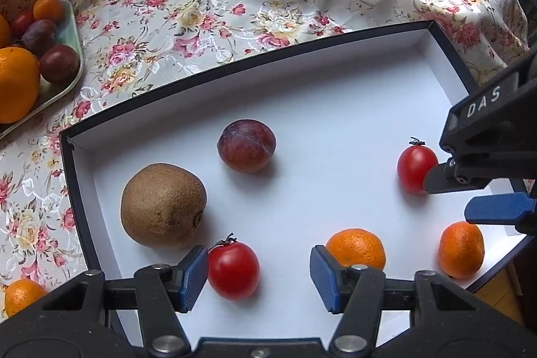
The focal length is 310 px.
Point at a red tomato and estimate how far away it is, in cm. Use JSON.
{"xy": [233, 275], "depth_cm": 17.6}
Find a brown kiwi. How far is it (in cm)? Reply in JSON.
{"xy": [164, 200], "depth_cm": 16.6}
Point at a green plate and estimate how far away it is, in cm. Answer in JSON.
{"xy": [67, 32], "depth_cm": 24.9}
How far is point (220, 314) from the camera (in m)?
0.194
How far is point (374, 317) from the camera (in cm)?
6.9
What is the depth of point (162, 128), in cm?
22.2
